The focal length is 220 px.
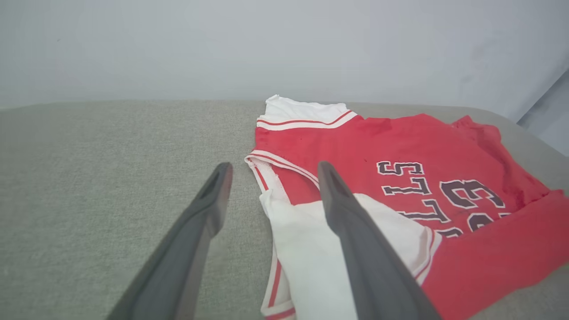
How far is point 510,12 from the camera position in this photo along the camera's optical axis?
56.0cm

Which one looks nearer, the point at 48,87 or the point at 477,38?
the point at 48,87

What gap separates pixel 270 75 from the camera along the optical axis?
1.757 ft

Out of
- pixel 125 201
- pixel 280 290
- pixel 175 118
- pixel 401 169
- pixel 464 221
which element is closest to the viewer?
pixel 280 290

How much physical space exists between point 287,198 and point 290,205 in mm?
13

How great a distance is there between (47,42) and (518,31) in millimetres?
1189

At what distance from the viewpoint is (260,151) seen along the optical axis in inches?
10.02

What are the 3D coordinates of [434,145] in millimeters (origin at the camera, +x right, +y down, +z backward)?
(229, -9, -327)

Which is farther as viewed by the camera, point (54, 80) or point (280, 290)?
point (54, 80)

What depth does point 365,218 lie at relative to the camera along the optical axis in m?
0.071

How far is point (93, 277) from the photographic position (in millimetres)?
151

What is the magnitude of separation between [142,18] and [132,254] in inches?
17.12

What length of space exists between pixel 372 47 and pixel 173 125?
505 millimetres

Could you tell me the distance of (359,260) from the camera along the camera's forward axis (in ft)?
0.202

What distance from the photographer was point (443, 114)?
0.459 metres

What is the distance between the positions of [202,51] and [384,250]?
1.683 ft

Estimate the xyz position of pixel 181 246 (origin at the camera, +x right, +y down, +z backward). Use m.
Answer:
(-0.031, 0.028, -0.064)

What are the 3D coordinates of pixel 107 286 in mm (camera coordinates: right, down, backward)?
(-126, 97, -148)

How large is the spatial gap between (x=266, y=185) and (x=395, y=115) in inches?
12.27

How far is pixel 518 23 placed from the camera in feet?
1.932

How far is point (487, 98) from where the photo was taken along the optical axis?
0.772 meters

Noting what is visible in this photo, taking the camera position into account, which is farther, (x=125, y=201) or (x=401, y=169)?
(x=401, y=169)

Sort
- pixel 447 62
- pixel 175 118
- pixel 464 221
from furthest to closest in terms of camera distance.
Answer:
pixel 447 62, pixel 175 118, pixel 464 221
